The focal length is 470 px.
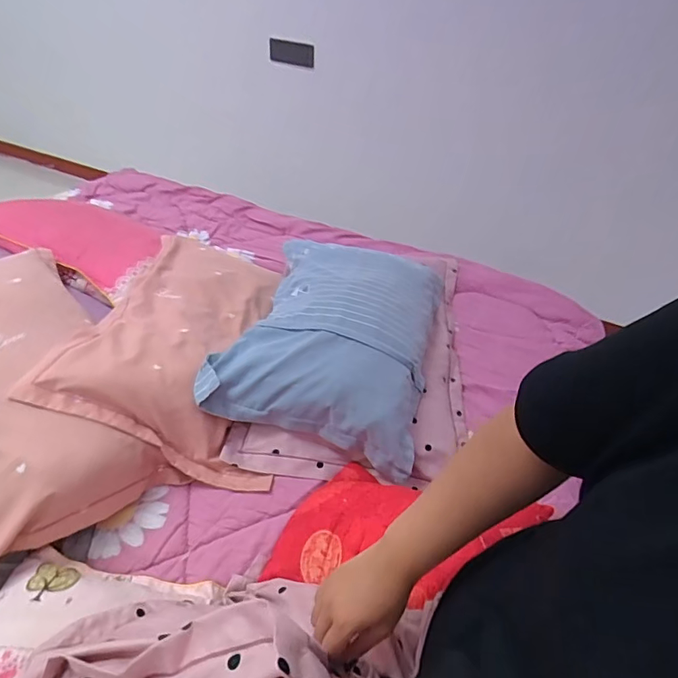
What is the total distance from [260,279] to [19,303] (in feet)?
1.702

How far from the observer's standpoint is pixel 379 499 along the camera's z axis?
2.386ft

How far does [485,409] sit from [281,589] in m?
0.573

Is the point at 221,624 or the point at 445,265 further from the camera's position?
the point at 445,265

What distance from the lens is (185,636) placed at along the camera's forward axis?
1.492 ft

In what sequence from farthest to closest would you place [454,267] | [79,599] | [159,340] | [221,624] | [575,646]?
[454,267]
[159,340]
[79,599]
[221,624]
[575,646]

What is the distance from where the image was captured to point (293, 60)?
1788 millimetres

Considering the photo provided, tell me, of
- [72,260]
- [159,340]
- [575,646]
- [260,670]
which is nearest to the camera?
[575,646]

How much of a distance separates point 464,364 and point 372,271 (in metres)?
0.311

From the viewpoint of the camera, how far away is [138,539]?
2.590 ft

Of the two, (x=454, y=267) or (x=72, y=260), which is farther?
(x=454, y=267)

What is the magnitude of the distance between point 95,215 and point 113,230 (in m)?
0.065

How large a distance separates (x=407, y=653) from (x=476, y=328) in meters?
0.874

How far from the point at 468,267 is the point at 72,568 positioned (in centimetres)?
112.0

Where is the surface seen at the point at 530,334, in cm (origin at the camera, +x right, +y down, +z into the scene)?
(49.8, -1.1, 123.3)

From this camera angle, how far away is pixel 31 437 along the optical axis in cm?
72.2

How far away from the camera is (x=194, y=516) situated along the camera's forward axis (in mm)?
829

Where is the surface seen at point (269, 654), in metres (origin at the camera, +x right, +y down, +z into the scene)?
(-0.062, 0.281, 0.408)

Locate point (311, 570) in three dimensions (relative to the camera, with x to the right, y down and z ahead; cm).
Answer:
(-4.1, 34.8, 69.2)

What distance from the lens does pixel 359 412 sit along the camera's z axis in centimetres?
86.0

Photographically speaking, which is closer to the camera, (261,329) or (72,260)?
(261,329)

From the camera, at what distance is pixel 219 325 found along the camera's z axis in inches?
40.77

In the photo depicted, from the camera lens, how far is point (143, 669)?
1.490ft
